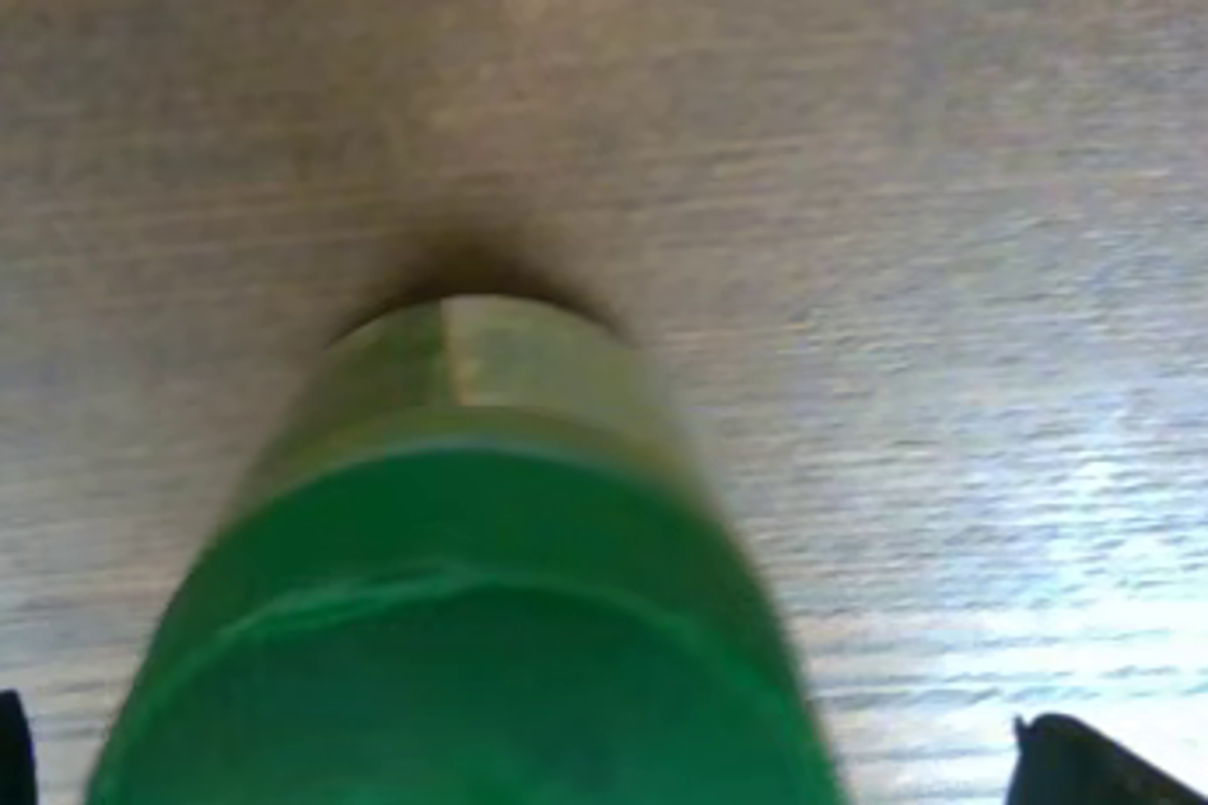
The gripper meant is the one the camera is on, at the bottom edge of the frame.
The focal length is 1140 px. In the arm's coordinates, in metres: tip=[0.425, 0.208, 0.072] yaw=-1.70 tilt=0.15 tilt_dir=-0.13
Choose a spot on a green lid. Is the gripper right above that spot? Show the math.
Green lid: at (463, 782)
Going straight down, the gripper lands at: (485, 777)
Error right in the picture ≈ -0.002 m
Error up in the picture ≈ 0.006 m
Picture right, in the arm's axes = (cos(yaw), sin(yaw)) = (cos(-1.70), sin(-1.70)) = (-0.129, -0.992)
Picture up, in the arm's axes = (-sin(yaw), cos(yaw)) = (0.992, -0.129)
Move = error right × picture right + error up × picture up = -0.002 × (-0.129, -0.992) + 0.006 × (0.992, -0.129) = (0.006, 0.001) m
Target = tip + move = (0.425, 0.208) + (0.006, 0.001) = (0.431, 0.209) m
Distance to move = √(0.006² + 0.001²) = 0.006 m
Lined up (within 0.02 m)? 0.006 < 0.02, so yes
